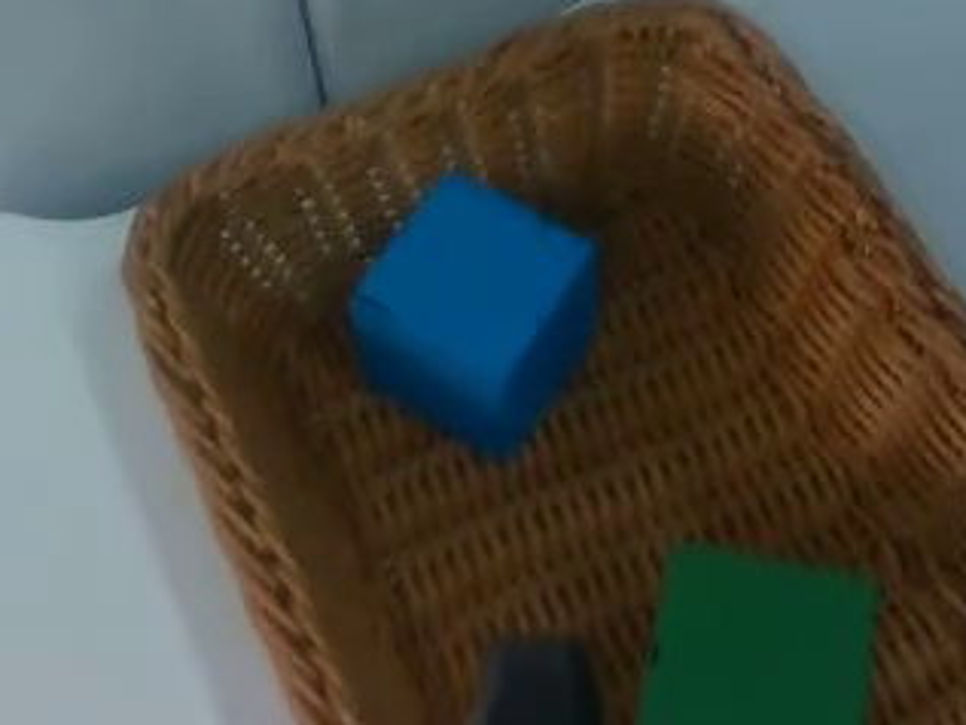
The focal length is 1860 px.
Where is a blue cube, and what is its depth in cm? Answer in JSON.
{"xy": [473, 312], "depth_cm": 49.3}
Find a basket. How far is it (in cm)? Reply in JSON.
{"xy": [211, 458], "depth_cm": 47.5}
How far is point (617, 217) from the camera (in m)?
0.565
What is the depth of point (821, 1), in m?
0.618
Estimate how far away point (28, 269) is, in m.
0.588
